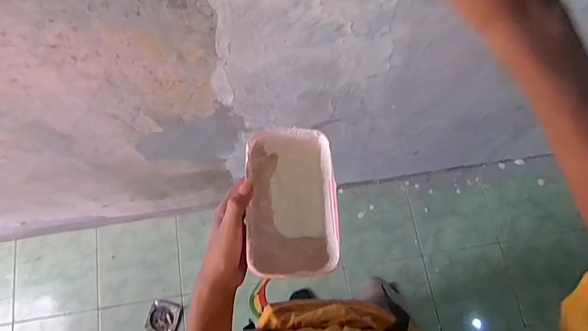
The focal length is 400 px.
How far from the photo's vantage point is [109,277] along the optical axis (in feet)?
4.639

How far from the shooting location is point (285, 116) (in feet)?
2.811

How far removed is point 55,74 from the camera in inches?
22.80

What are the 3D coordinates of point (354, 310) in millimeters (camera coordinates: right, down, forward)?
(89, 214, 586)

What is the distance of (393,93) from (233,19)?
42.2 centimetres

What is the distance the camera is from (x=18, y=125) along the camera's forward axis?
0.710 metres

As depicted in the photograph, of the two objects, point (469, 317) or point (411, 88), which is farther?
point (469, 317)

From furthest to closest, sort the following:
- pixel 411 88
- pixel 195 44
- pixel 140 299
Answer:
pixel 140 299
pixel 411 88
pixel 195 44

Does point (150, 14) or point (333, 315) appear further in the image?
point (333, 315)

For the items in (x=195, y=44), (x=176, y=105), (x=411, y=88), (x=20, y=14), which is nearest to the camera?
(x=20, y=14)

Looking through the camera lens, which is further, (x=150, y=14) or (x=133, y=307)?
(x=133, y=307)

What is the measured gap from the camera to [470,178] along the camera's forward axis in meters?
1.543

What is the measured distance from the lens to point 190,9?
499mm

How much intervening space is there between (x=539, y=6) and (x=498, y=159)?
1.391 m

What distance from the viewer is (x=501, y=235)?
4.816 feet

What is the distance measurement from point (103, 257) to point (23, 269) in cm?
30.2

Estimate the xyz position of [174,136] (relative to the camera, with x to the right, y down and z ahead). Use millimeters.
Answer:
(-258, -62, 860)

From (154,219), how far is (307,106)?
890mm

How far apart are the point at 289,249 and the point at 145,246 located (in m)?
1.083

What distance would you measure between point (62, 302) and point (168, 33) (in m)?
1.286

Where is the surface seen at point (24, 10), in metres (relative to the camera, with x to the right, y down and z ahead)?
(-0.309, -0.177, 0.455)

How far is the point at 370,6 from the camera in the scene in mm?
553

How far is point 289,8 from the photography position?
0.530 m
